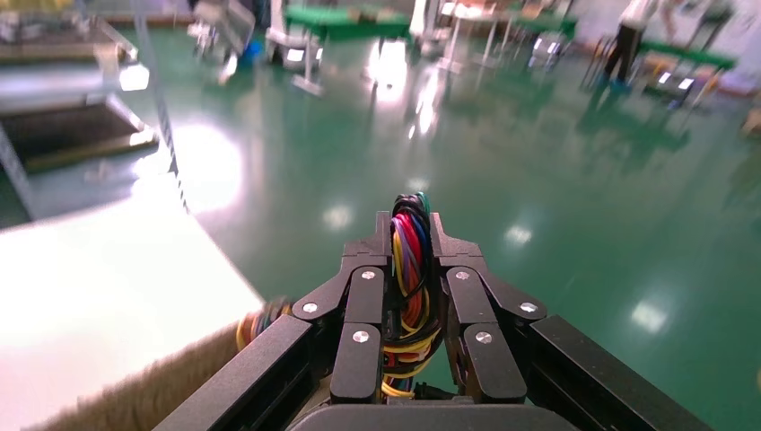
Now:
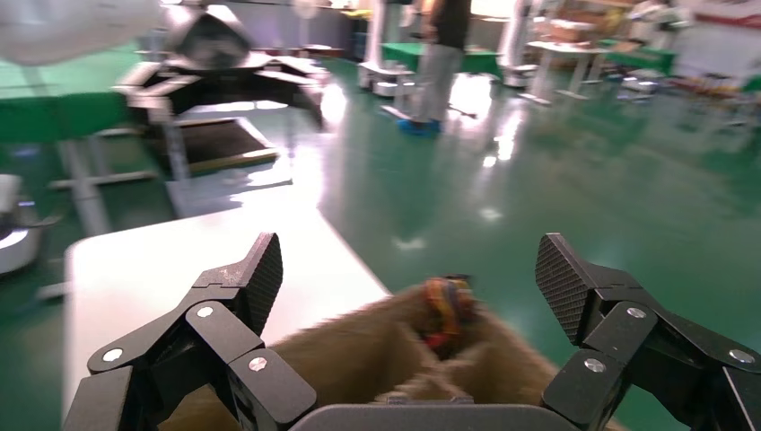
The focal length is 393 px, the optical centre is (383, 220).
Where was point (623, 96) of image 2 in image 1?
[531, 62]
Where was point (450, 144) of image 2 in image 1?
[368, 116]
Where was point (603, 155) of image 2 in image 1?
[516, 120]
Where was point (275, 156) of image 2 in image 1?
[153, 141]
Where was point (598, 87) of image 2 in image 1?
[507, 53]
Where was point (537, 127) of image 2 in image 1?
[454, 94]
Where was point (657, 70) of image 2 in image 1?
[561, 36]
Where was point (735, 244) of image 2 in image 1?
[632, 198]
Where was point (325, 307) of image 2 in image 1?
[183, 330]
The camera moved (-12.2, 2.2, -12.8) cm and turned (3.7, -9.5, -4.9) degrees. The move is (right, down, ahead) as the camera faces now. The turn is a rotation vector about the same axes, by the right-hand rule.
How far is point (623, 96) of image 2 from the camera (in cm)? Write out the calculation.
Match in image 1: (531, 62)
Lens distortion: small
Without the rotation = (531, 62) rotated by (-3.7, 9.5, 4.9) degrees = (620, 96)
Shift in x = 620 - 623 = -3 px, too small to triangulate
Estimated depth ~ 571.1 cm
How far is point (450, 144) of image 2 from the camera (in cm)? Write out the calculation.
Match in image 1: (368, 116)
Lens distortion: small
Without the rotation = (368, 116) rotated by (-3.7, 9.5, 4.9) degrees = (441, 144)
Shift in x = 441 - 450 = -9 px, too small to triangulate
Estimated depth ~ 338.9 cm
